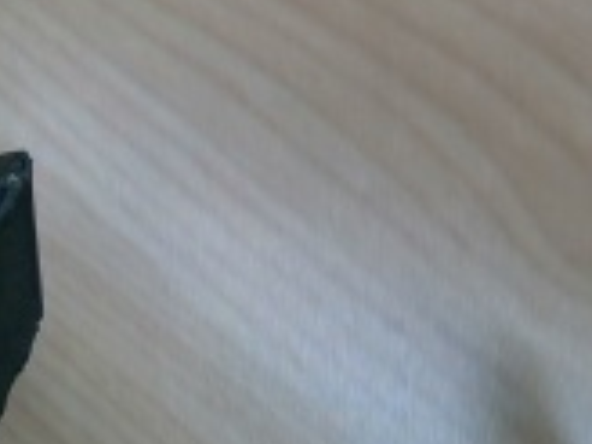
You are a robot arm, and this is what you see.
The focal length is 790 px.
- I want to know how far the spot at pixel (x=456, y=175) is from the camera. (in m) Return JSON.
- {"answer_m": 0.147}
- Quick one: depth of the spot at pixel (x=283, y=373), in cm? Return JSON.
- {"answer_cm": 13.1}
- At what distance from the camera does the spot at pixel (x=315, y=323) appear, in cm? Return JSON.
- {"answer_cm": 13.5}
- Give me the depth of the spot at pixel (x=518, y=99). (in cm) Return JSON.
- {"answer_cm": 15.4}
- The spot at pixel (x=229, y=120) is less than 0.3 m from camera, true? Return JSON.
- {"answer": true}
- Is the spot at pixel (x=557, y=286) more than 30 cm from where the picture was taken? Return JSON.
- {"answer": false}
